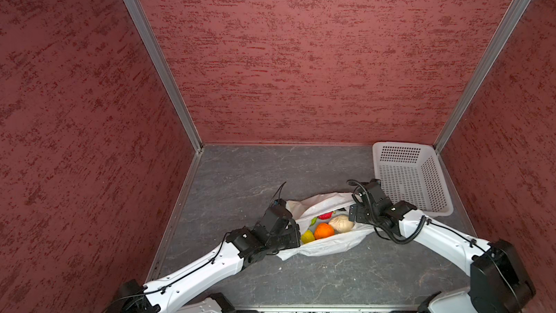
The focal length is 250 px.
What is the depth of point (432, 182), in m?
1.04
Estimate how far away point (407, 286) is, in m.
0.83
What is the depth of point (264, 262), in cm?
87.8
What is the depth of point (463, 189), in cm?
110.0
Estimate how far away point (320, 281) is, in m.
0.84
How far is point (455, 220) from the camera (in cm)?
99.9
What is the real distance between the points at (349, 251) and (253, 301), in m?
0.36
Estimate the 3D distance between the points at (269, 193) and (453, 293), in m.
0.73
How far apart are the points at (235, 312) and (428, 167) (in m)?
0.91
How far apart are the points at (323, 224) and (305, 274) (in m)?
0.18
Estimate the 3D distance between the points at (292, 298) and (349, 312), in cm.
18.2
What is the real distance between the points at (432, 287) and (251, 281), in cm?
59.6
